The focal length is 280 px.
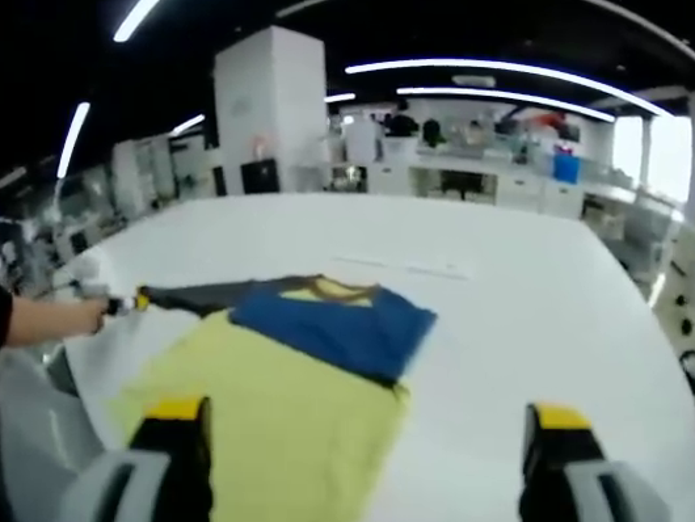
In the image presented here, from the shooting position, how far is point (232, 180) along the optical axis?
117.95 inches

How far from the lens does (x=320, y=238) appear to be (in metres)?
0.740

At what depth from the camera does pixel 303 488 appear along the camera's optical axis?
7.16 inches

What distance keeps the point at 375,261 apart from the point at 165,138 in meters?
6.130

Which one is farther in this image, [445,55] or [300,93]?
[445,55]

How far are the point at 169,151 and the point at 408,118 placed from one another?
481.1 cm

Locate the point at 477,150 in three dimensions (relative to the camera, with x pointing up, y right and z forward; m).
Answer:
(1.493, 1.703, 3.161)

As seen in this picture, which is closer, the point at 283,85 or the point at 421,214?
the point at 421,214

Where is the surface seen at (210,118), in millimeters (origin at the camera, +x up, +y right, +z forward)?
(1750, -1687, 2756)

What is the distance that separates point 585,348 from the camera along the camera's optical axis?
27.7 cm

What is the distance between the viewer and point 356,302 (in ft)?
1.468

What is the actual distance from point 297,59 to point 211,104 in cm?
114.5

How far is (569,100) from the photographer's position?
12.751ft

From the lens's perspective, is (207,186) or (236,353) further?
(207,186)

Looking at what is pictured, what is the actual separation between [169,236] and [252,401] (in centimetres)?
93.9

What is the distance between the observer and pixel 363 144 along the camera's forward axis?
95.55 inches

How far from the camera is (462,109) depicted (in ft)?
17.446

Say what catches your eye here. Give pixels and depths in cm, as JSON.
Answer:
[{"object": "blue panel", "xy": [337, 323], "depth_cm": 39.8}, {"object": "white table", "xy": [534, 316], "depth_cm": 36.4}, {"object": "dark grey sleeve", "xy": [193, 294], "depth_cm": 50.5}, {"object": "white pillar", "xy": [272, 106], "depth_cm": 246.3}, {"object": "thin white strip", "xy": [403, 266], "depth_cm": 55.2}]
